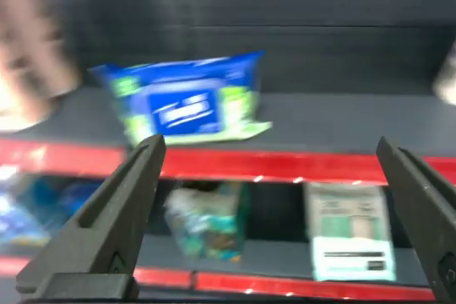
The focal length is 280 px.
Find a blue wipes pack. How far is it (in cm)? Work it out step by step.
Position in the image: (185, 96)
Edges: (178, 62), (185, 142)
Size in the image = sqrt((185 - 178)^2 + (142 - 62)^2) = 80 px
True size ≈ 10.6 cm
Depth = focal length * true size / size in the image = 280 * 10.6 / 80 = 37.1 cm
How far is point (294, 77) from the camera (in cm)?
49.7
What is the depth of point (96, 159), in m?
0.450
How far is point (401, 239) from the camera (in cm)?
67.7
